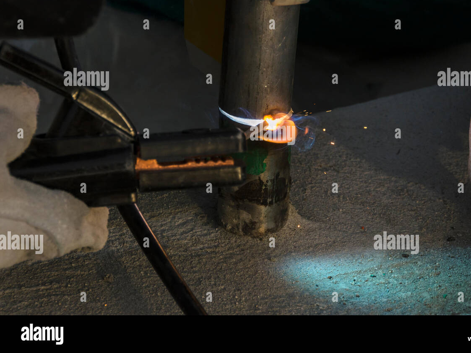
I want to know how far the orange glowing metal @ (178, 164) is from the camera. It's about 0.536 m away.
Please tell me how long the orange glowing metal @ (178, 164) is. 0.065 m.
